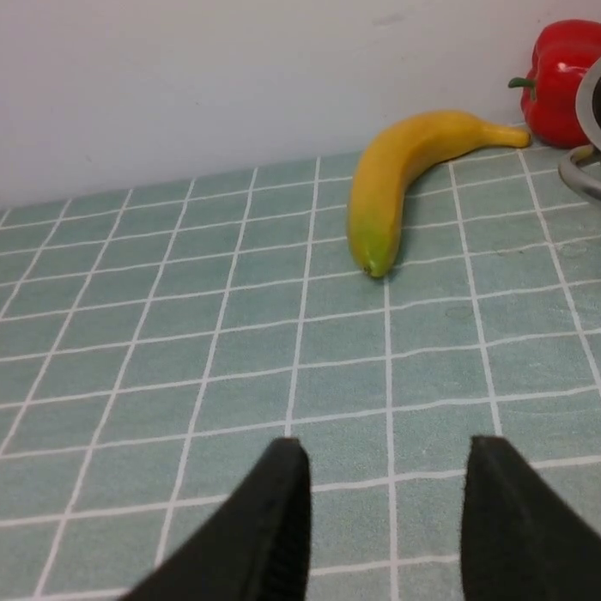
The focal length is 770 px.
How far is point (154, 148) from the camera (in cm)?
54.8
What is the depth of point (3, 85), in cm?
51.2
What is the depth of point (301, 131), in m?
0.547
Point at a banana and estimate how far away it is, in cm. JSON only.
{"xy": [440, 134], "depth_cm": 50.6}
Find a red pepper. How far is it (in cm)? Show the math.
Location: (574, 41)
Edges: (539, 138), (580, 20)
Span in pixels = sqrt((580 - 539)^2 + (138 - 20)^2) = 125 px
Actual span ≈ 7.7 cm
Depth = focal length * actual span / span in pixels = 770 * 7.7 / 125 = 47.4 cm
